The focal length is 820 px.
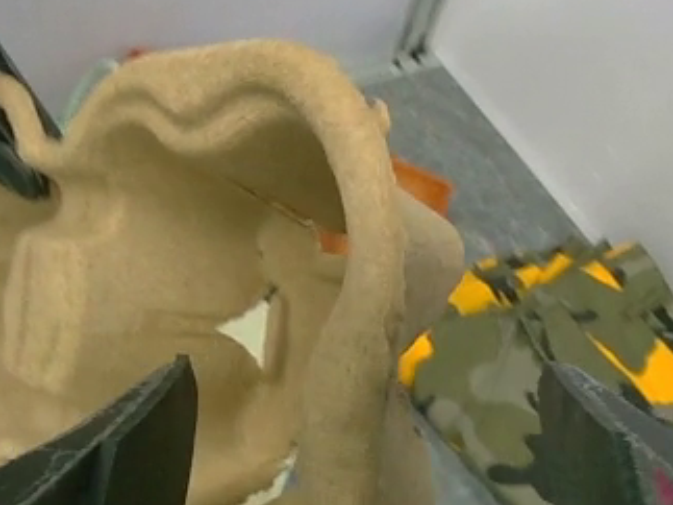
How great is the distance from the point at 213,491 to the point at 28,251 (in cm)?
6.9

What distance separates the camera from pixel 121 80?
6.19 inches

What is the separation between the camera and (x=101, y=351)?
0.564ft

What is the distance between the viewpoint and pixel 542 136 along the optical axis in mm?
900

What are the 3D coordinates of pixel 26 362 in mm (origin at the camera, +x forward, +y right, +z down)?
(181, -68, 24)

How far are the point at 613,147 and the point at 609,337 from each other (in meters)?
0.20

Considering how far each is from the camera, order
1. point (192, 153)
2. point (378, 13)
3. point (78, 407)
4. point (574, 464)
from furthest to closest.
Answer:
point (378, 13), point (78, 407), point (192, 153), point (574, 464)

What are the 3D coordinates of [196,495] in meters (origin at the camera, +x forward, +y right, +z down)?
(0.159, -0.027, 0.047)

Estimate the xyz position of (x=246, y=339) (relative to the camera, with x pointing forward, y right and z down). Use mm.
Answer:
(183, -20, 19)

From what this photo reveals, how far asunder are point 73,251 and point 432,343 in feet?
1.82

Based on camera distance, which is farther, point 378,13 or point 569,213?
point 378,13

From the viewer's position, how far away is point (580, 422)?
12.0 cm

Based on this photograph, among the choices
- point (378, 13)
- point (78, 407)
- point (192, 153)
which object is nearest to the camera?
point (192, 153)

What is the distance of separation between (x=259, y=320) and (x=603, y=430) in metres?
0.09

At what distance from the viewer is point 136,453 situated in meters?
0.12

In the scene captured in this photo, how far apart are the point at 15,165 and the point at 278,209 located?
80 mm

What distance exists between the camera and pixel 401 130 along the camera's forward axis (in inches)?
35.71

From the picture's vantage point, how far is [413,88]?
95.4 cm

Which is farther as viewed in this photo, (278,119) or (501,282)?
(501,282)

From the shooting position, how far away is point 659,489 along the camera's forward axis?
8.7 centimetres

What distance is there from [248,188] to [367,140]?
0.07 metres

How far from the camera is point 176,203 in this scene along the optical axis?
17.6cm
